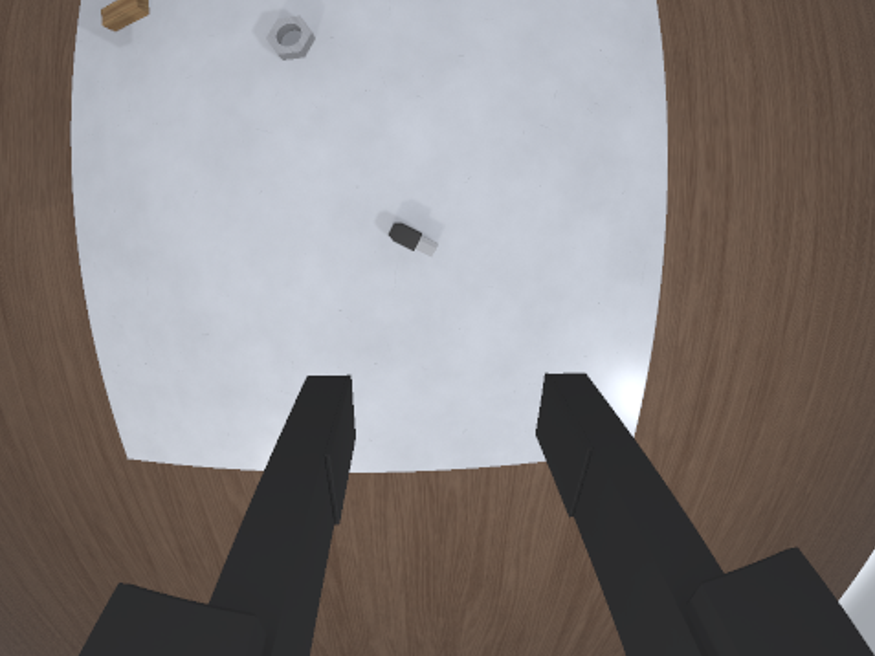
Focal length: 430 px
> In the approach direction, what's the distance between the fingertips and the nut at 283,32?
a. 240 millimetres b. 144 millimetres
a. 240 millimetres
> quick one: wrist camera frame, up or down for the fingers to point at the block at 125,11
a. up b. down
a. up
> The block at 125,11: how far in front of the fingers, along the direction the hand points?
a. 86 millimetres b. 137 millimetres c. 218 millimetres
c. 218 millimetres
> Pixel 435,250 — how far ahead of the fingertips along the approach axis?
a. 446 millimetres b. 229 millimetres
b. 229 millimetres
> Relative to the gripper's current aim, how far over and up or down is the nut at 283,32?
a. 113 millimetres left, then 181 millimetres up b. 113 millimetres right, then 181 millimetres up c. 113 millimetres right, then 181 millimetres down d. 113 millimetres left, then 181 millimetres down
a. 113 millimetres left, then 181 millimetres up
